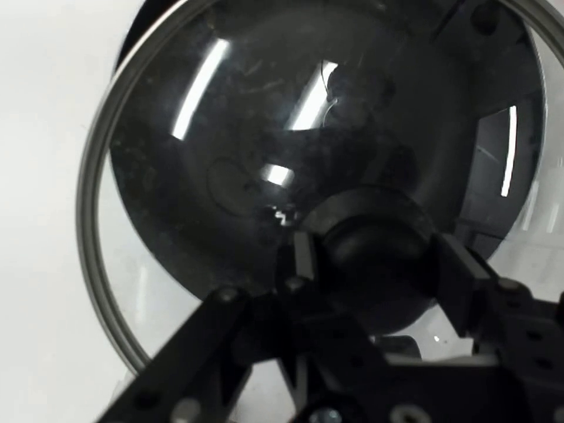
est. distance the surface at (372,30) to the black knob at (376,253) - 0.10 m
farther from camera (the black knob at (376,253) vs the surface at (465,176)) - the surface at (465,176)
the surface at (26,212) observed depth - 0.38 m
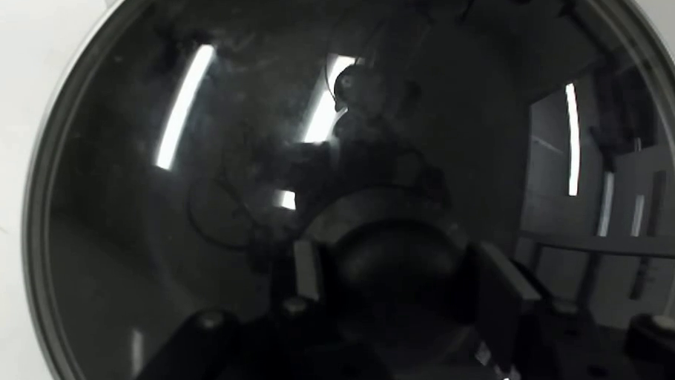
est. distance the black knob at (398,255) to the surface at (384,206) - 0.02 m
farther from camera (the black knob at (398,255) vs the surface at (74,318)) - the surface at (74,318)
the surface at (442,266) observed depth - 0.16 m
